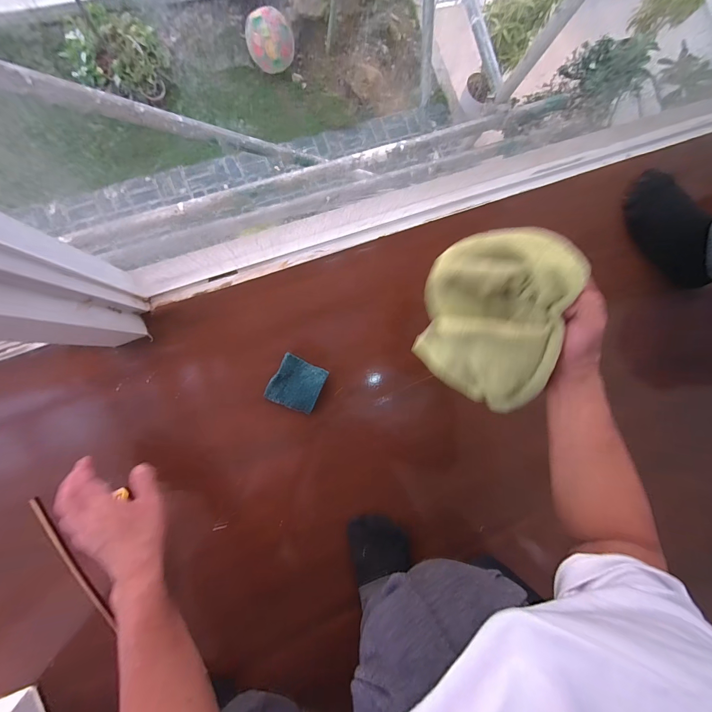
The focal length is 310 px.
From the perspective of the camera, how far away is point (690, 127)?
0.597m

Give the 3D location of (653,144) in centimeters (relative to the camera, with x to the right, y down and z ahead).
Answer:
(54.0, -38.5, 57.1)

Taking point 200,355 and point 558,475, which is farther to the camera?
point 200,355

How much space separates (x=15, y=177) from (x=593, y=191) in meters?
0.751

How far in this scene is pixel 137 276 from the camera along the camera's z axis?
427 millimetres

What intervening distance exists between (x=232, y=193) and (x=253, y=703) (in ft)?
3.905

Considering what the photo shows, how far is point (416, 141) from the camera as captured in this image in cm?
115.7

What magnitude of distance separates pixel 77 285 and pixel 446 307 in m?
0.387

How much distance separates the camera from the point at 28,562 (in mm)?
521

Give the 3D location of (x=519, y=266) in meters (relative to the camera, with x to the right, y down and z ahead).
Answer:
(0.158, -0.087, 0.304)

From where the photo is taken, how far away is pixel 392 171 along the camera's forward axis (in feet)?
3.701

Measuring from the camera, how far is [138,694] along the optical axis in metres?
0.270

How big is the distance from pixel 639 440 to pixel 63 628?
1.662m

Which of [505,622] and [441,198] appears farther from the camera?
[441,198]

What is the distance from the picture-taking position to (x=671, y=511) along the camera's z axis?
1054mm

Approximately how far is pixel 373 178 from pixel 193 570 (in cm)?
119.4

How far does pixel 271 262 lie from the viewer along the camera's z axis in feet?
1.519

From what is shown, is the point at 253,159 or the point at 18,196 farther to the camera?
the point at 253,159

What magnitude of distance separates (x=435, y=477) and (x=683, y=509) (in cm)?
97.1

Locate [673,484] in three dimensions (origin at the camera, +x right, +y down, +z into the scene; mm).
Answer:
(1049, 425, 1040)

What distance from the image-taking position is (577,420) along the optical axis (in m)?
0.328

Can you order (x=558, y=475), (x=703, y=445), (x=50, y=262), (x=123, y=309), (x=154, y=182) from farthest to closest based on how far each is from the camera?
(x=154, y=182), (x=703, y=445), (x=123, y=309), (x=558, y=475), (x=50, y=262)

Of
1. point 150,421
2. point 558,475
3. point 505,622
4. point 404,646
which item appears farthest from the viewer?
point 150,421
